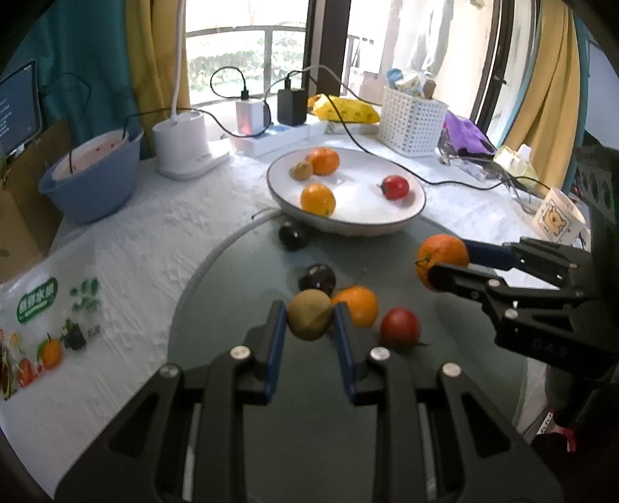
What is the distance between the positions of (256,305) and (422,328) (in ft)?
0.42

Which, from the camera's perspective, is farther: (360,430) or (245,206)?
(245,206)

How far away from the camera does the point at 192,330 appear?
14.7 centimetres

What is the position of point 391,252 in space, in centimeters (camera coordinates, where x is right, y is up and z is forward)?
(7.9, -0.2, 21.3)

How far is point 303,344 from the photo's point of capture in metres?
0.15

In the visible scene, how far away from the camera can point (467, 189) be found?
32.6 cm

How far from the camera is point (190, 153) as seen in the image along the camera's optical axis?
298 mm

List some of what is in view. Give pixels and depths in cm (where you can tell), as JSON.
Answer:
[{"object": "glass turntable", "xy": [240, 310]}, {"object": "printed fruit bag", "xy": [47, 317]}, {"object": "red tomato", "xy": [399, 327], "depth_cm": 13.8}, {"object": "blue basin", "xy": [91, 182]}, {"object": "white basket", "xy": [412, 120], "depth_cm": 32.6}, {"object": "brown-green kiwi", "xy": [310, 320], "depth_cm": 11.4}]

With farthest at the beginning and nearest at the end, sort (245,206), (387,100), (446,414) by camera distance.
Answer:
(387,100), (245,206), (446,414)

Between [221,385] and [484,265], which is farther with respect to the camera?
[484,265]

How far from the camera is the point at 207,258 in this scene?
0.19 meters

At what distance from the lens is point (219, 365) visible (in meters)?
0.07

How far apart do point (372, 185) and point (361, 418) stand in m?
0.26

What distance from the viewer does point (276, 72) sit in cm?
155.3

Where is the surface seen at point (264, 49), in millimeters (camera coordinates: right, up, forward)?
(-347, 1604, 1366)

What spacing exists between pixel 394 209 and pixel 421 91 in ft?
0.86

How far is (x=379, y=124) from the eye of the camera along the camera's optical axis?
40.4 centimetres

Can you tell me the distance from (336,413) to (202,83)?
6.722 feet
